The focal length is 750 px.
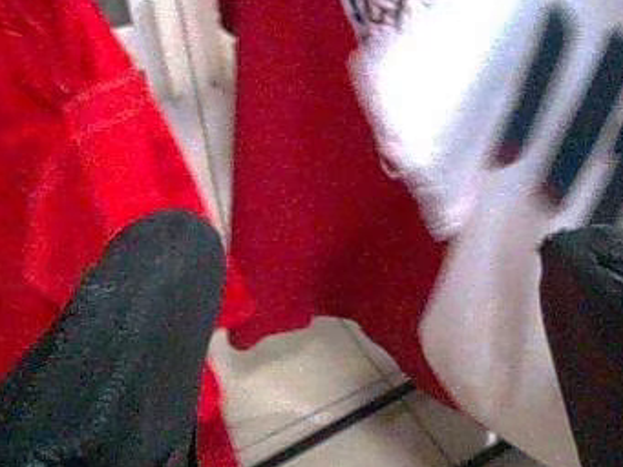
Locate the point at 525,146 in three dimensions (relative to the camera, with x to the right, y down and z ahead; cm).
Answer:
(11.7, -4.8, 40.4)

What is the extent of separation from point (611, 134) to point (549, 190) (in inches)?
1.89

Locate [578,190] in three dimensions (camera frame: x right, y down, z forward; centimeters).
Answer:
(14.3, -2.3, 39.4)

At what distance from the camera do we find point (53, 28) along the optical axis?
31.2 cm

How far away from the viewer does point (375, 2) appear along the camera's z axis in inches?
22.12

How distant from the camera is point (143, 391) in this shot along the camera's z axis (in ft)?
0.229

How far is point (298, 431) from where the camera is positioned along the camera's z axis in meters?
0.990

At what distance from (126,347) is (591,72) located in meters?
0.349

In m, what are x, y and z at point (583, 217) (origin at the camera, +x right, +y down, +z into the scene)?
(0.147, -0.008, 0.398)

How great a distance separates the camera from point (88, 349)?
6.9cm

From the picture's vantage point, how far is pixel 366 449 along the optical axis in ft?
3.162

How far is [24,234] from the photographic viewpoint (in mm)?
400

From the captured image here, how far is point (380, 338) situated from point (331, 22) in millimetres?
379

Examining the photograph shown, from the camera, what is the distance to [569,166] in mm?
394

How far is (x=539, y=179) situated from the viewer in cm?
40.7
